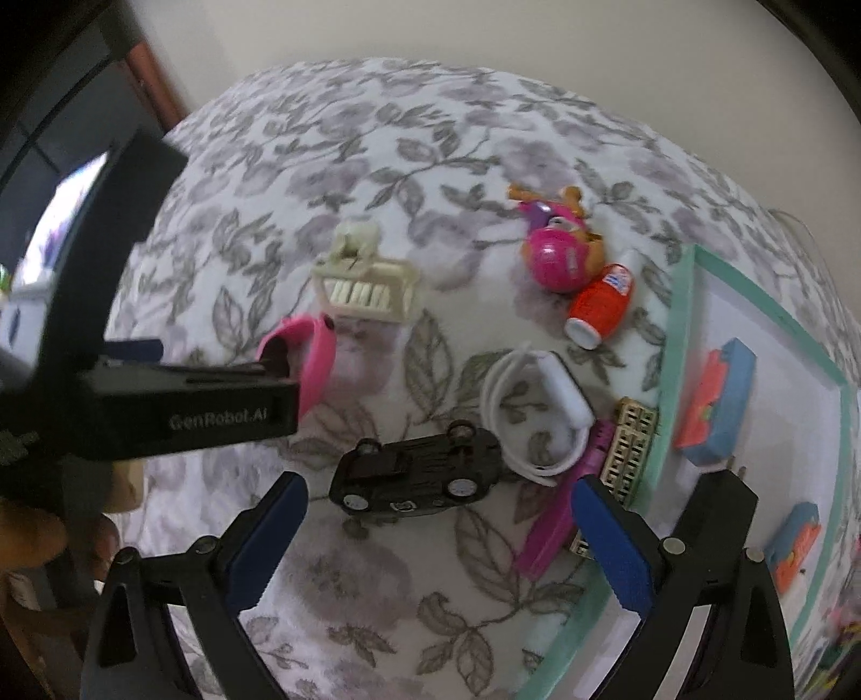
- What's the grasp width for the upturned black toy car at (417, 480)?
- 32 mm
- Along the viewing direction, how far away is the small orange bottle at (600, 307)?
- 153 mm
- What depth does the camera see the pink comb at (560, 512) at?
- 130 mm
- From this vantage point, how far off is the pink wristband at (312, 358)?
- 144 mm
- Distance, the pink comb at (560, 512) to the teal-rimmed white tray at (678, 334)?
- 113 mm
